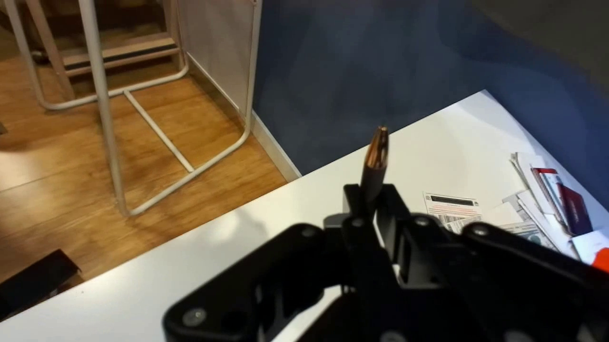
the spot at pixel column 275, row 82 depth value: 115.5 cm
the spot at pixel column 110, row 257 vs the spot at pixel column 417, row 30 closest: The spot at pixel column 417, row 30
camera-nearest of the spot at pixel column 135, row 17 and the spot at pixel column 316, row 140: The spot at pixel column 316, row 140
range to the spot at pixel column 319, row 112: 103.6 cm
